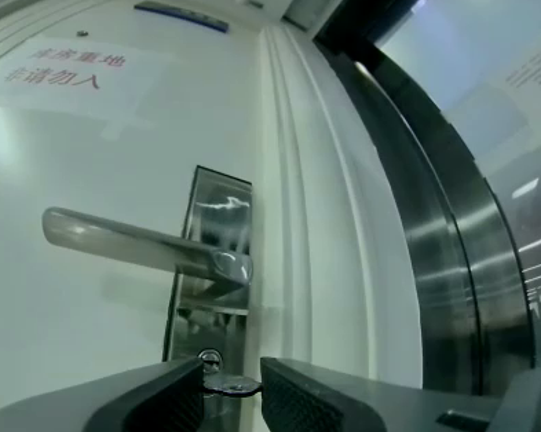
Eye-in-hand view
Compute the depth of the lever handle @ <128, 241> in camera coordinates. about 95 mm
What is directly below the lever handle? The keyhole lock
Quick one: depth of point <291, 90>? about 380 mm
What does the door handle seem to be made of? It seems to be made of metal.
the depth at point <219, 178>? about 226 mm
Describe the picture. A gripper holds a key at the lock of a white door with a lever handle and a sign in red Chinese characters.
